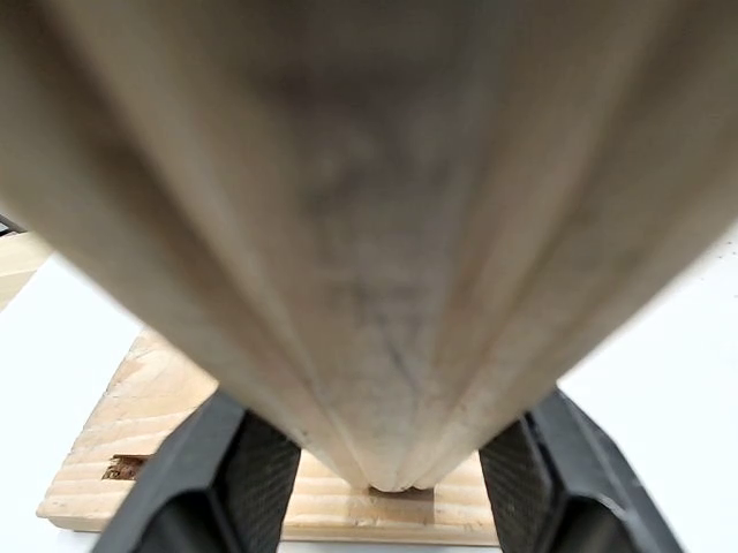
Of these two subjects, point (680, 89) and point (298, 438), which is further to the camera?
point (298, 438)

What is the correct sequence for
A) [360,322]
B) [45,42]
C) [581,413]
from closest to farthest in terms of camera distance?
[45,42] < [360,322] < [581,413]

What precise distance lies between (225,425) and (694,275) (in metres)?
0.284

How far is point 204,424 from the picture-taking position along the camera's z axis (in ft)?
0.197

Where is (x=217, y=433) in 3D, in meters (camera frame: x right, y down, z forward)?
(-0.027, 0.022, 0.058)

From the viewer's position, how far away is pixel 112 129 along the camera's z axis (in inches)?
1.07

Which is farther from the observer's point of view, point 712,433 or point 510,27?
point 712,433

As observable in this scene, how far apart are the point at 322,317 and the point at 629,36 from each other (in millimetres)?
38

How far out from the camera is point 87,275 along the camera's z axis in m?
0.039

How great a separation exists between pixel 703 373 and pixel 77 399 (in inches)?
14.95

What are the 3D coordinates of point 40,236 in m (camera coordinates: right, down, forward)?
(-0.033, -0.006, 0.034)

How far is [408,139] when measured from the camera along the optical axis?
30 mm

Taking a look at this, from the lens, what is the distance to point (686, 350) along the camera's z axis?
19.3cm

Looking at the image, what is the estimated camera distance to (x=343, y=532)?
11.1 centimetres

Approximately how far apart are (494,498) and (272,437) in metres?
0.047

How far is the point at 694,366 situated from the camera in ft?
0.611

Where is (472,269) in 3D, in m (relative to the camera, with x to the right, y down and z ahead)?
(0.010, -0.004, 0.037)

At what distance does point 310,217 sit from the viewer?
33 mm

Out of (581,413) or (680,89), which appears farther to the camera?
(581,413)

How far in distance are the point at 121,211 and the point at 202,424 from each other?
42 millimetres

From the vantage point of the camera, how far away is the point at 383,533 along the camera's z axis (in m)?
0.109

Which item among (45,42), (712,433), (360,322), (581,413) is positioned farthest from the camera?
(712,433)

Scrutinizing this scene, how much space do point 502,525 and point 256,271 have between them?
69mm
